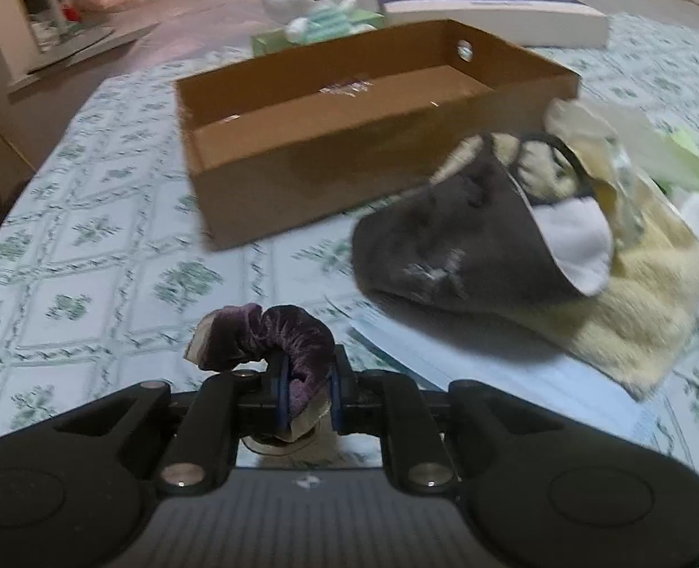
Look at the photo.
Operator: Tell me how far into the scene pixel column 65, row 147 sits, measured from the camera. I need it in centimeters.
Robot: 43 cm
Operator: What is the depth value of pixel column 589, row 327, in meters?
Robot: 0.20 m
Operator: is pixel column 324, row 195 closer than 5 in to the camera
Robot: nope
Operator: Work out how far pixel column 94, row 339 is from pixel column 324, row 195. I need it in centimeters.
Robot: 18 cm
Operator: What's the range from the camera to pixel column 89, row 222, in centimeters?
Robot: 32 cm
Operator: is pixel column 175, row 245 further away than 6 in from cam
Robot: yep
